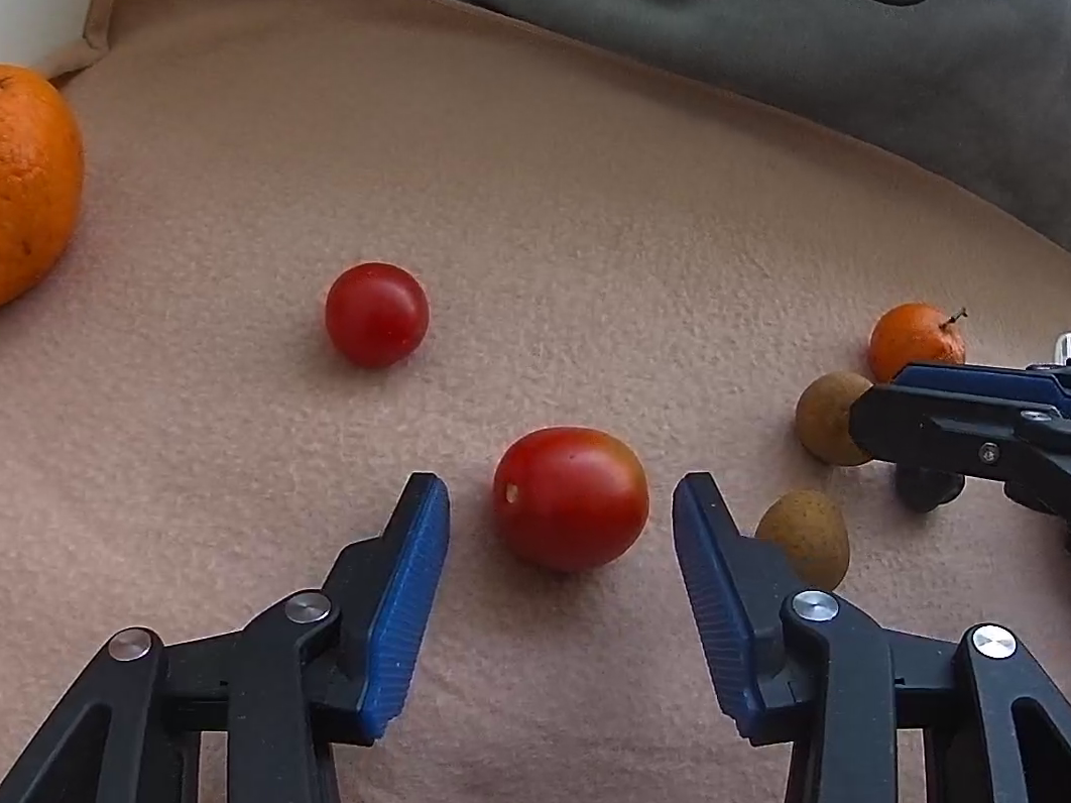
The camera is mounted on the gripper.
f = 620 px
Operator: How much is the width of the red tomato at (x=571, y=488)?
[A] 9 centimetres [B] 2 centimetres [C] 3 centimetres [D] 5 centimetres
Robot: [C] 3 centimetres
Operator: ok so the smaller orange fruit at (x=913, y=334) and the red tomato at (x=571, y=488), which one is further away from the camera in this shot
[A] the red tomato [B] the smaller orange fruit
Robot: [B] the smaller orange fruit
